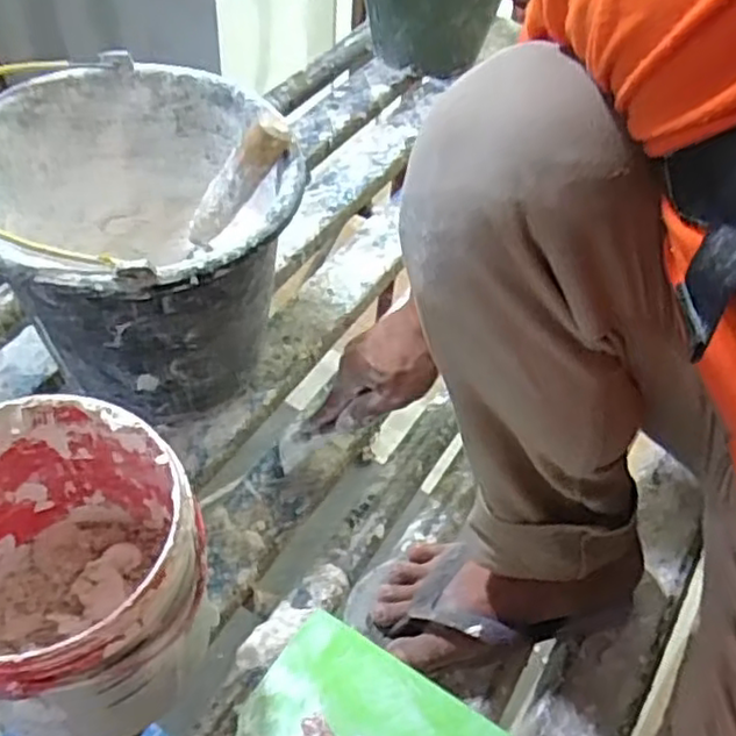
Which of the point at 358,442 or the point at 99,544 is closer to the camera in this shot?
the point at 99,544

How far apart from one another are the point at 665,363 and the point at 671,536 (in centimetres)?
35.2

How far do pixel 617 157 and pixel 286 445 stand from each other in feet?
1.46

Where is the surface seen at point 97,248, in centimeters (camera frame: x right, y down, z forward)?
(-26.9, -11.9, 78.7)

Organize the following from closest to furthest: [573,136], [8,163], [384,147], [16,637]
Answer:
[573,136] < [16,637] < [8,163] < [384,147]

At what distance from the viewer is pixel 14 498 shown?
22.78 inches

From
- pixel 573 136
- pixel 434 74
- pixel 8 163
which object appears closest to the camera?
pixel 573 136

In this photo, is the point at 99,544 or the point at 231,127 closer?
the point at 99,544

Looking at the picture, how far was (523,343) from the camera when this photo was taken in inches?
15.32

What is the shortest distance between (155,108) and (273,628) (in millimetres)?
473

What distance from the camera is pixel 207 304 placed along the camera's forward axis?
608 mm

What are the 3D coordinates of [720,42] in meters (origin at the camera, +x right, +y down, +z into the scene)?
(0.119, -0.110, 0.266)

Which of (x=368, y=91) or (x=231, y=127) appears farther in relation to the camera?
(x=368, y=91)

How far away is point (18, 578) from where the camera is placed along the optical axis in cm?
61.7

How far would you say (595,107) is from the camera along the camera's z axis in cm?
33.9

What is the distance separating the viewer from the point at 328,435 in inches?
27.61

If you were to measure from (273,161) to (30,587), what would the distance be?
0.39 metres

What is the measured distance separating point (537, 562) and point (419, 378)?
0.594 ft

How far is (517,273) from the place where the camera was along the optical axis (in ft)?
1.19

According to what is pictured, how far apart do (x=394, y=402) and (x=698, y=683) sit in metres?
0.30

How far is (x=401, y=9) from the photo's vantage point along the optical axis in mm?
1059

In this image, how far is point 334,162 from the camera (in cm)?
102.1

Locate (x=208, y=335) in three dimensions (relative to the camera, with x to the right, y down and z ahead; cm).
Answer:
(-12.9, -2.6, 64.3)
